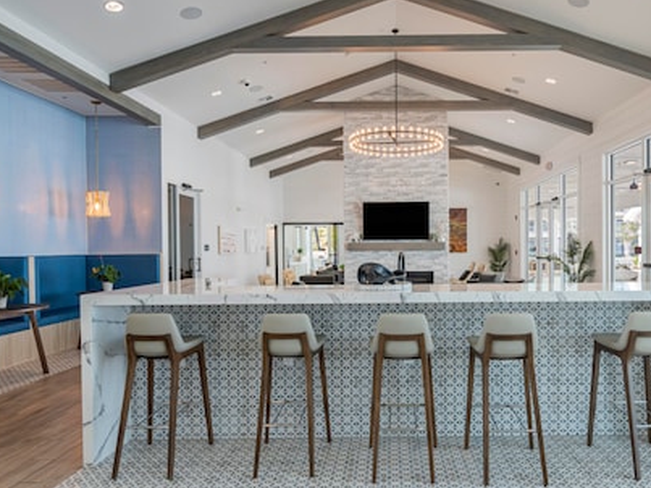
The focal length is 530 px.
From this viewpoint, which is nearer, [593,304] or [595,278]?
[593,304]

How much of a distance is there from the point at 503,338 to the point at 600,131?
701 centimetres

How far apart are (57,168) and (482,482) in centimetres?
647

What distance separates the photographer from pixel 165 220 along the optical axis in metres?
7.65

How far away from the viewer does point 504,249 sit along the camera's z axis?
46.1ft

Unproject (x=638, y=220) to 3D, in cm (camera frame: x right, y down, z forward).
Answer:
(469, -35, 739)

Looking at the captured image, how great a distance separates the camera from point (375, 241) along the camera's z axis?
9922 millimetres

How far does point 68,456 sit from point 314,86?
6.76 metres

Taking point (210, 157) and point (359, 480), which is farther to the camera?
point (210, 157)

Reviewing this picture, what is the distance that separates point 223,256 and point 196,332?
6.72 m

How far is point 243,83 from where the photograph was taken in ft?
25.7

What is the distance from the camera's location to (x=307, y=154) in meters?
14.1

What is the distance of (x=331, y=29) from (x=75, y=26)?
10.2ft

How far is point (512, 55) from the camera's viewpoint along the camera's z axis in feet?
22.7

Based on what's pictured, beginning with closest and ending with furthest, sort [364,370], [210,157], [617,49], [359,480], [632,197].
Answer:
[359,480] < [364,370] < [617,49] < [632,197] < [210,157]

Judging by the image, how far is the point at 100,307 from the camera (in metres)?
3.52

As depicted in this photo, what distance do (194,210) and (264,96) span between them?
2.20 meters

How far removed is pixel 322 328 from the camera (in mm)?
3647

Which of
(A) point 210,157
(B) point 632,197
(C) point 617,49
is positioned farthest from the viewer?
(A) point 210,157

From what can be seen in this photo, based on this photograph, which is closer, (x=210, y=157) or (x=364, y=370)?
(x=364, y=370)

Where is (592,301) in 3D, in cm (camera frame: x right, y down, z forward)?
(163, 35, 305)

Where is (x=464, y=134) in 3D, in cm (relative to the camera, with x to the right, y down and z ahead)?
(311, -243, 1152)

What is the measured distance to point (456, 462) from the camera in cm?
308
